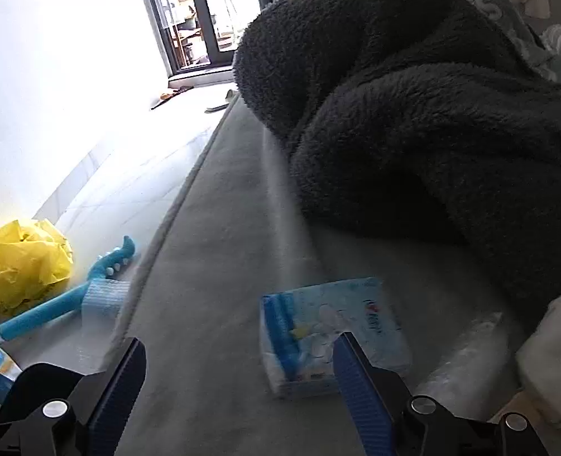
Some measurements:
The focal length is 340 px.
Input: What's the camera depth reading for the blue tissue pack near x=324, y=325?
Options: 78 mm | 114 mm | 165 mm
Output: 165 mm
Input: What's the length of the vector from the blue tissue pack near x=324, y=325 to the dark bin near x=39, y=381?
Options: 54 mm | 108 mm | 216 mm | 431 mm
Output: 431 mm
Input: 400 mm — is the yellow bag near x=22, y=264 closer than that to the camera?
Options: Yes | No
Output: No
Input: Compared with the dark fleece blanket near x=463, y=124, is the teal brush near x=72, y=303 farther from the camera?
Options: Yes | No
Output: Yes
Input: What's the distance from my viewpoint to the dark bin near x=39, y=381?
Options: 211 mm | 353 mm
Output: 353 mm
